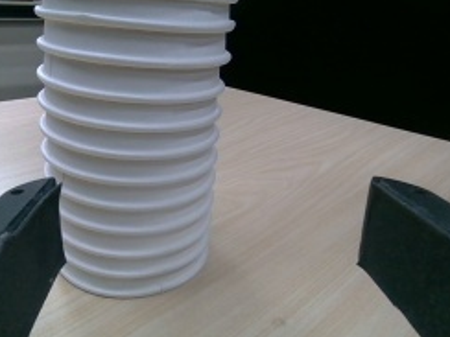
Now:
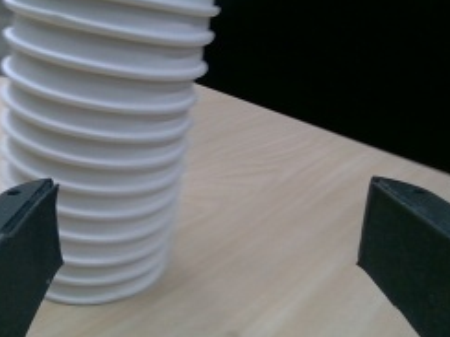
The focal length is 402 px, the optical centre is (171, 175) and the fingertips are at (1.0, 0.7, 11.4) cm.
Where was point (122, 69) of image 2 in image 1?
[147, 60]
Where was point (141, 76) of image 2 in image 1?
[165, 66]
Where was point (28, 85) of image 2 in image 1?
[60, 85]
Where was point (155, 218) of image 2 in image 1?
[193, 208]
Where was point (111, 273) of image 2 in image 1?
[153, 265]
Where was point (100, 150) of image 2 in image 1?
[131, 141]
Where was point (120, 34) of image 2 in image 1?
[142, 26]
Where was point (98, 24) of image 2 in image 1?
[121, 19]
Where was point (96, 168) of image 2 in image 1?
[129, 160]
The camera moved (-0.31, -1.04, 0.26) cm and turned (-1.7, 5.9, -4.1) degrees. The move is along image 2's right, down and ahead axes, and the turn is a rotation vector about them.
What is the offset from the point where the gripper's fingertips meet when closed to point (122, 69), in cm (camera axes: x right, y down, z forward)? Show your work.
In image 1: (147, 60)
Lens distortion: small
Without the rotation = (147, 60) rotated by (1.7, -5.9, 4.1) degrees = (114, 43)
Parallax in y = 43 - 69 = -26 px
Pixels from centre = 43 - 175 = -132 px
Depth = (focal length · move down - pixels from centre · move ahead) / parallax = (402 · (-1.04) - (-132) · 0.26) / (-26) = (-418.08 - (-34.32)) / (-26) = -383.76 / (-26) = 14.8 cm
Right of the camera = (x - centre x) · depth / focal length = (122 - 171) · 14.8 / 402 = -1.8 cm
Down from the camera = (y - centre y) · depth / focal length = (69 - 175) · 14.8 / 402 = -3.9 cm
From the fingertips = (right, down, depth) - fingertips = (-1.8, -3.9, 14.8) - (1.0, 0.7, 11.4) = (-2.8, -4.6, 3.4) cm
If I closed now, would that point be between the fingertips? no
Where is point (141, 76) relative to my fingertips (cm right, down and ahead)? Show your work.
In image 1: (165, 66)
Lens distortion: small
Without the rotation = (165, 66) rotated by (1.7, -5.9, 4.1) degrees = (132, 51)
Parallax in y = 51 - 76 = -25 px
Pixels from centre = 51 - 175 = -124 px
Depth = (focal length · move down - pixels from centre · move ahead) / parallax = (402 · (-1.04) - (-124) · 0.26) / (-25) = (-418.08 - (-32.24)) / (-25) = -385.84 / (-25) = 15.4 cm
Right of the camera = (x - centre x) · depth / focal length = (141 - 171) · 15.4 / 402 = -1.1 cm
Down from the camera = (y - centre y) · depth / focal length = (76 - 175) · 15.4 / 402 = -3.8 cm
From the fingertips = (right, down, depth) - fingertips = (-1.1, -3.8, 15.4) - (1.0, 0.7, 11.4) = (-2.1, -4.5, 4.0) cm
If I closed now, would that point be between the fingertips? no
